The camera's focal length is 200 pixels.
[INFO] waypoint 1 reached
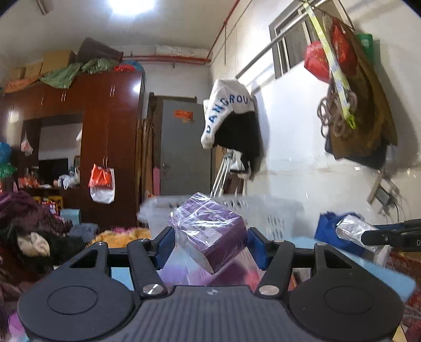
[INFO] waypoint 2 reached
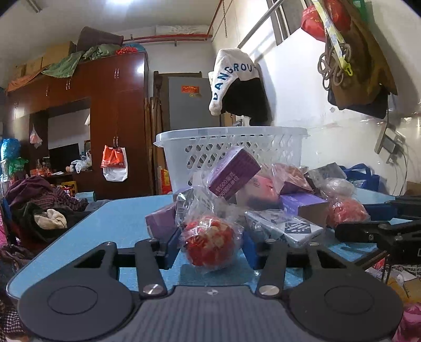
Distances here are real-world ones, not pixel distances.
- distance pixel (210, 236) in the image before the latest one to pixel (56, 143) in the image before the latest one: 3.46 meters.
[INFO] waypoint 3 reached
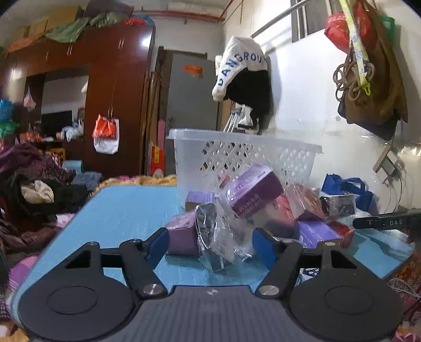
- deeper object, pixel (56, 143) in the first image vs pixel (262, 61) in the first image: Pixel (56, 143) in the first image.
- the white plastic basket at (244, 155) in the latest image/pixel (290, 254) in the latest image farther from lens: The white plastic basket at (244, 155) in the latest image.
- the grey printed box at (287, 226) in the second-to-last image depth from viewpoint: 0.14 meters.
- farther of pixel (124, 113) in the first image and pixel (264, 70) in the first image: Pixel (124, 113) in the first image.
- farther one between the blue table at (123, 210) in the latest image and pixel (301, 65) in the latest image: Pixel (301, 65) in the latest image.
